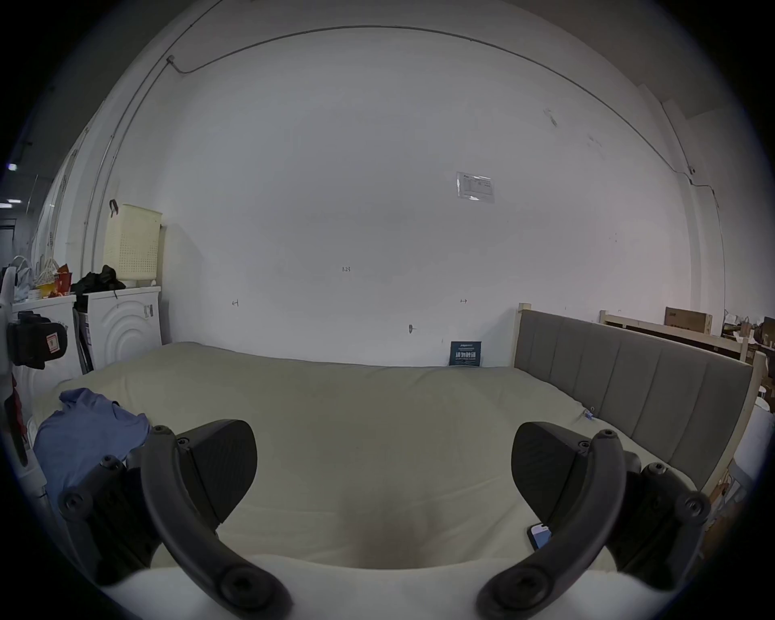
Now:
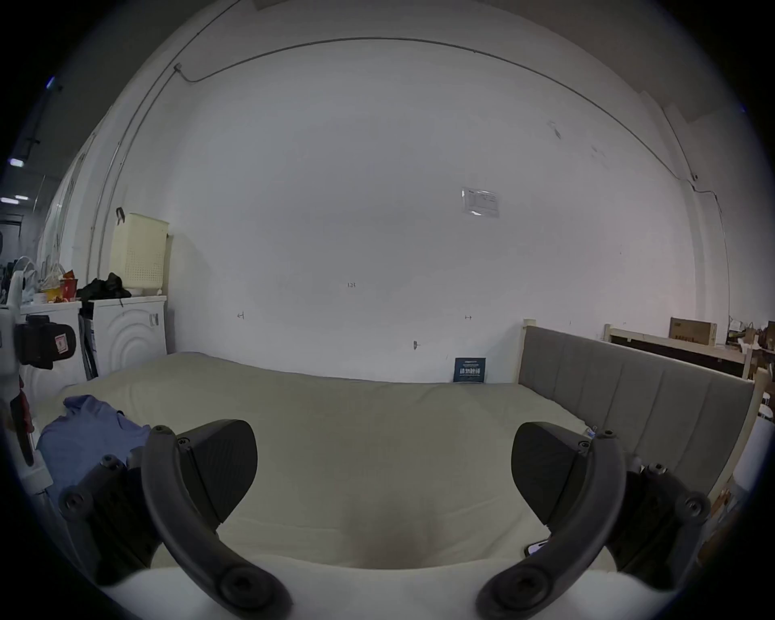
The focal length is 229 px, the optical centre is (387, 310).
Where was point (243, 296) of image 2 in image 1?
[237, 283]
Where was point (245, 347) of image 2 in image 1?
[240, 335]
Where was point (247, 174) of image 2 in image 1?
[240, 162]
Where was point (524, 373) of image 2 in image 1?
[520, 356]
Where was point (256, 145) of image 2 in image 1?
[249, 133]
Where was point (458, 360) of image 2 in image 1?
[454, 343]
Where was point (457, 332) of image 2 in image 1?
[452, 316]
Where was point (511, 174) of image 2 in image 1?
[506, 160]
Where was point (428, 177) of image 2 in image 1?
[422, 162]
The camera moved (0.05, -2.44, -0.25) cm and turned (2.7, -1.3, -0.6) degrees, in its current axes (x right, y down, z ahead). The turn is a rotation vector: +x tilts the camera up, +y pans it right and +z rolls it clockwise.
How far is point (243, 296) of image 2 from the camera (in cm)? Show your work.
Same point in image 1: (237, 283)
Lens distortion: too large to triangulate
Depth ~ 111.9 cm
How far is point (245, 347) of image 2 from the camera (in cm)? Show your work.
Same point in image 1: (240, 335)
Lens distortion: too large to triangulate
Depth ~ 113.3 cm
